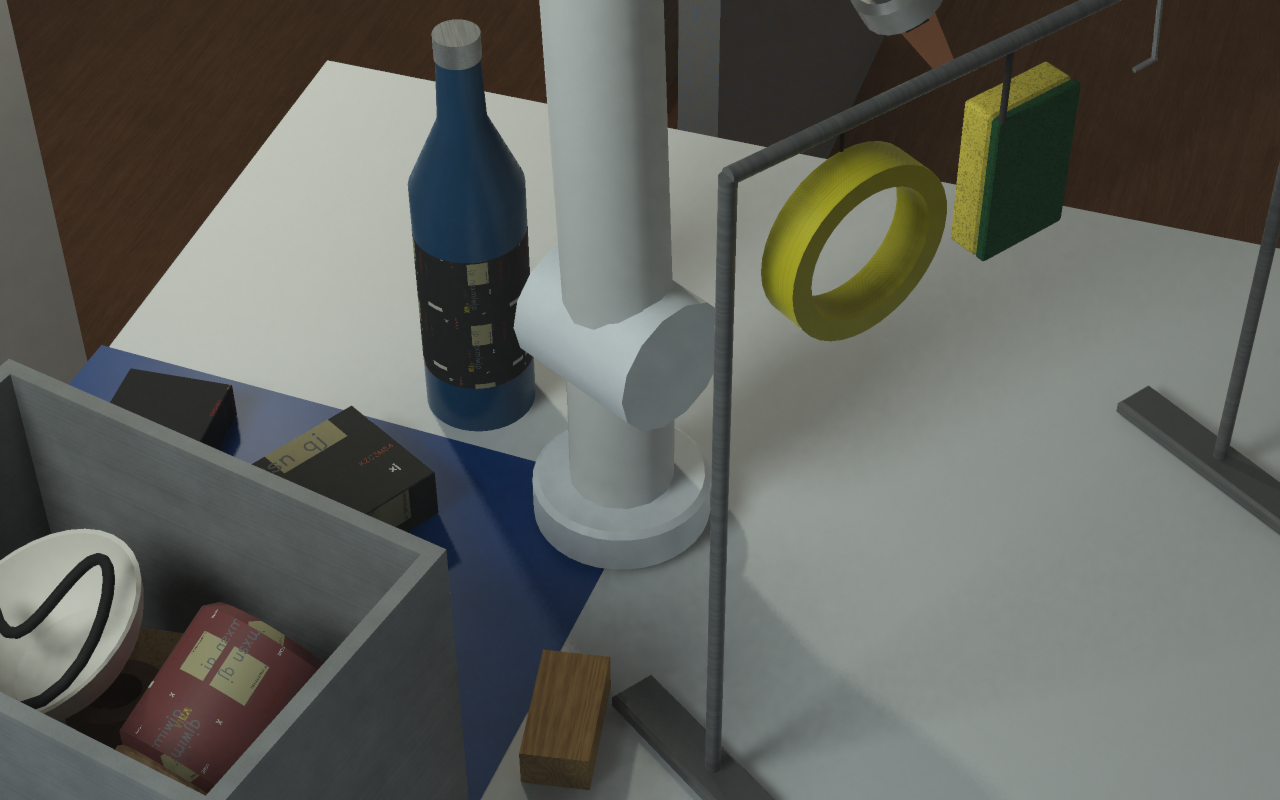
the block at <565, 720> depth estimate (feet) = 4.5
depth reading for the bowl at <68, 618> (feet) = 4.3
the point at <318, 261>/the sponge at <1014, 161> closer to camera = sponge at <1014, 161>
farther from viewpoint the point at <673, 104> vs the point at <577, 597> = point at <673, 104>
